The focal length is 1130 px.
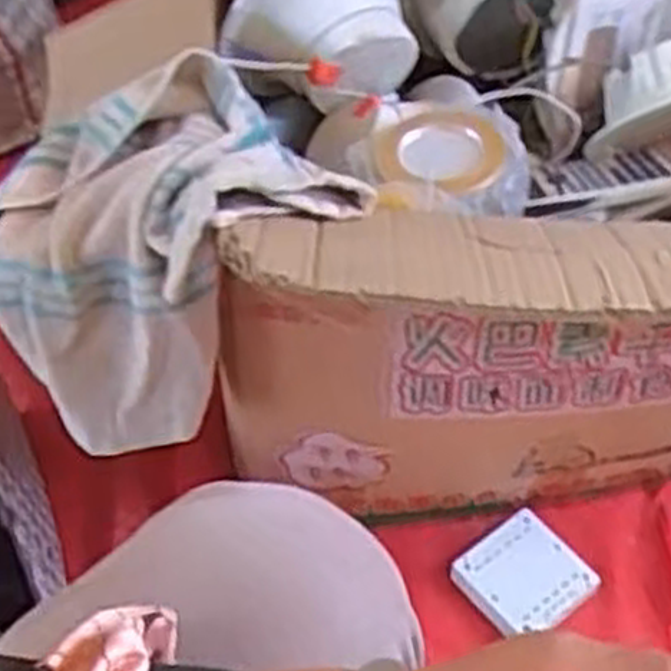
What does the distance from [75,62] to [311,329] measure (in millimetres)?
325

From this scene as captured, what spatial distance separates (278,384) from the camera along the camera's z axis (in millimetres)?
821

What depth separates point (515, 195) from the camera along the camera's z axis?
0.793 meters

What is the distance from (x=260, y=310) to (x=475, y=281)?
0.698ft

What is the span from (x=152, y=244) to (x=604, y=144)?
38.6cm

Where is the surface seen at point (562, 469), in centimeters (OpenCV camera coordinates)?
(18.3, 10.7, 89.6)

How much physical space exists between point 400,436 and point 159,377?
0.648ft

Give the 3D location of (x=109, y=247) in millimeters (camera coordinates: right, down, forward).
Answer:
(-137, -55, 706)

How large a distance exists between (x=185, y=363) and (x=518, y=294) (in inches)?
9.81

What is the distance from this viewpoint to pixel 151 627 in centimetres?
36.0

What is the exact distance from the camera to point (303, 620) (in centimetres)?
39.9

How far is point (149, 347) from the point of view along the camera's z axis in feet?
2.418

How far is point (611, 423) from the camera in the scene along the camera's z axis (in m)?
0.850

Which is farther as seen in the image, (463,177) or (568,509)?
(568,509)

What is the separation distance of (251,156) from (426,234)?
11.4 centimetres

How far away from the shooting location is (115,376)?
2.475ft

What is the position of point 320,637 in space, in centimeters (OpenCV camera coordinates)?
(-0.4, 10.4, 39.6)

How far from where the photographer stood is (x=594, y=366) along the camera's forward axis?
0.785 meters

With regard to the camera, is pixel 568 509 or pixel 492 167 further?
pixel 568 509

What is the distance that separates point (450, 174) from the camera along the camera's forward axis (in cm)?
79.2
